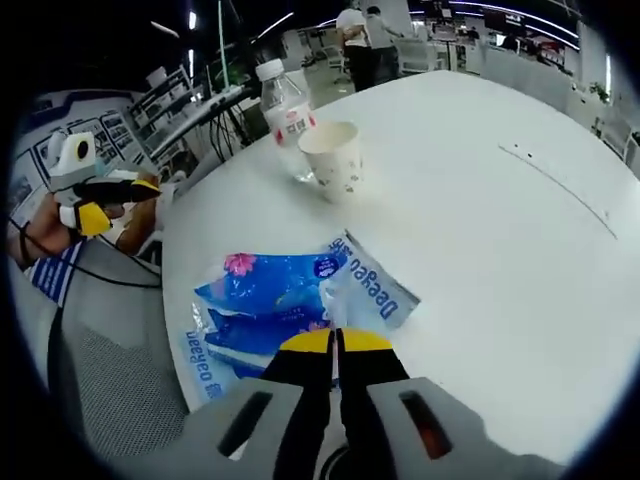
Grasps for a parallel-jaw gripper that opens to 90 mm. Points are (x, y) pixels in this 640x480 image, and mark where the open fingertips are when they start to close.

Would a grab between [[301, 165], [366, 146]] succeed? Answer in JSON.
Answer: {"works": true}

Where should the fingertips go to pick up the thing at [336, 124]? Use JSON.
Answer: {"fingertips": [[298, 169], [371, 148]]}

